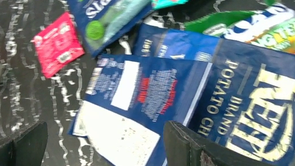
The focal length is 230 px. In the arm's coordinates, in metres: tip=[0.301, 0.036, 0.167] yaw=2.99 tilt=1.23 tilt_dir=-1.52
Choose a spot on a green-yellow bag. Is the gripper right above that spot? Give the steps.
Green-yellow bag: pixel (272, 23)
Spot straight below the gripper: (149, 138)
Offset right in the image: about 0.122 m
Offset up in the image: about 0.102 m
Image right, in the arm's axes = (cos(yaw), sin(yaw)) = (cos(2.99), sin(2.99)) = (-0.989, 0.151)
Image up, in the arm's axes = (-sin(yaw), cos(yaw)) = (-0.151, -0.989)
Move = offset right * image right + offset up * image up = 0.122 * (-0.989, 0.151) + 0.102 * (-0.151, -0.989) = (-0.136, -0.082) m
Target = tip + move = (0.301, 0.036) + (-0.136, -0.082) = (0.165, -0.046) m
Length of the move = sqrt((-0.136)^2 + (-0.082)^2) = 0.159 m
Lined up (within 0.02 m)? 0.159 >= 0.02, so no
